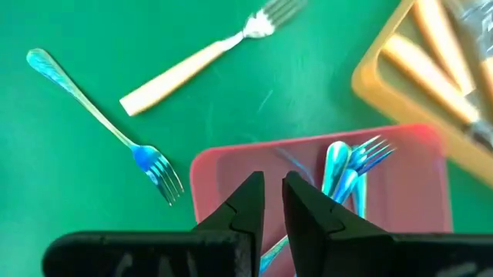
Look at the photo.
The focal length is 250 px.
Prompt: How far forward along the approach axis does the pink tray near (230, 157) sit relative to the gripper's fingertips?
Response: That'd be 13.1 cm.

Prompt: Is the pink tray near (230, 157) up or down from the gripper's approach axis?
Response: It's down in the gripper's frame.

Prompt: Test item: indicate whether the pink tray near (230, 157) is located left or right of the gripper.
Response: For the pink tray near (230, 157), it's left.

